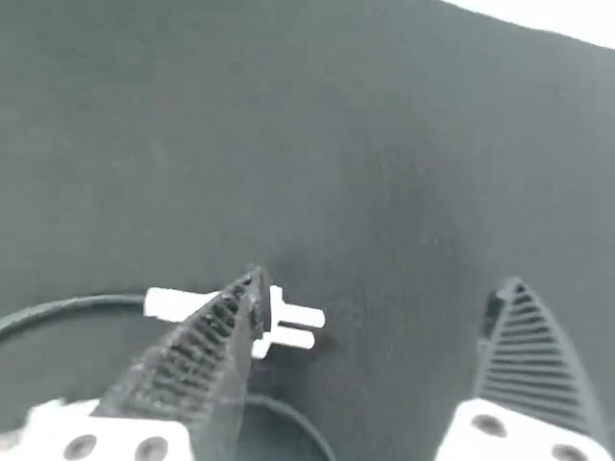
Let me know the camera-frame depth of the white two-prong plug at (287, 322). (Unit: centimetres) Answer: 17.3 cm.
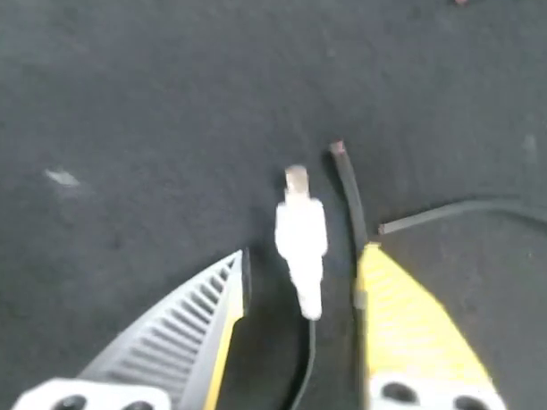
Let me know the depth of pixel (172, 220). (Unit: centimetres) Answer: 12.8 cm.
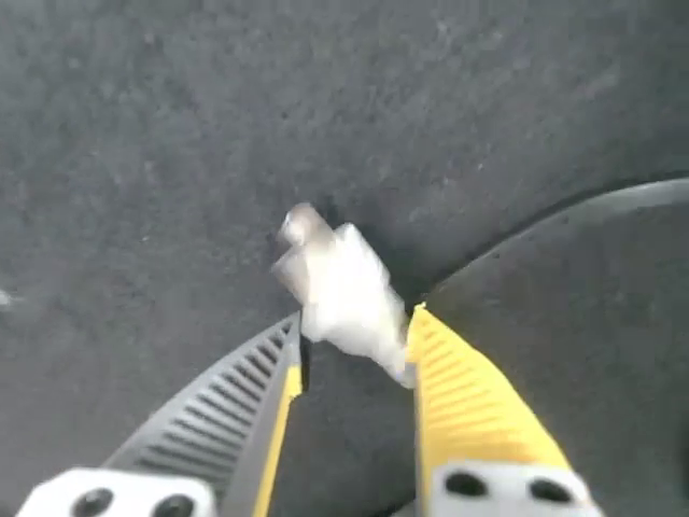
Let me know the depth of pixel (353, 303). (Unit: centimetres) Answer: 11.4 cm.
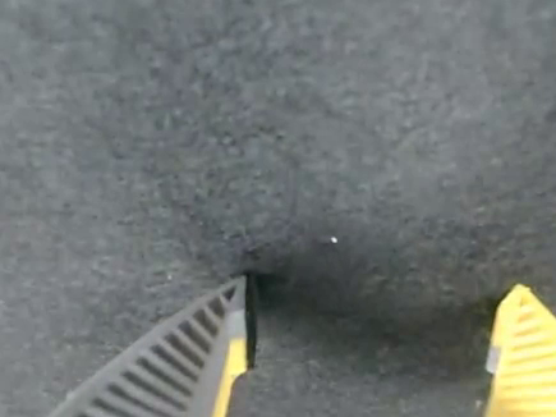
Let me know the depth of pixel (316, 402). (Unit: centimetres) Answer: 25.0 cm.
